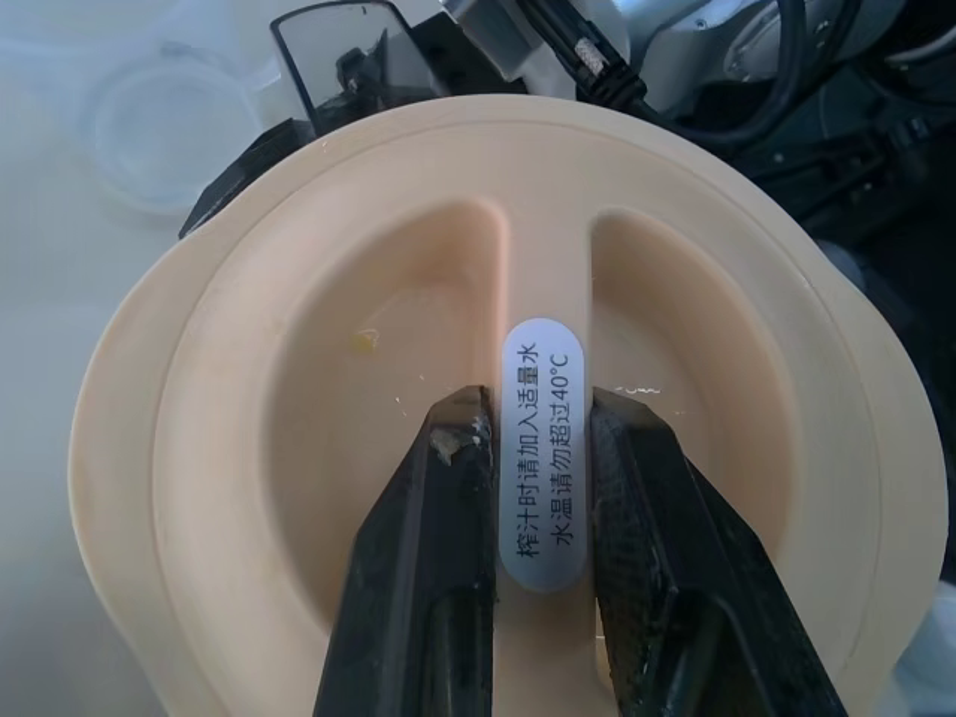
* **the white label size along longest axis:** 4 centimeters
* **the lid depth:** 10 centimeters
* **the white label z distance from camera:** 9 centimeters
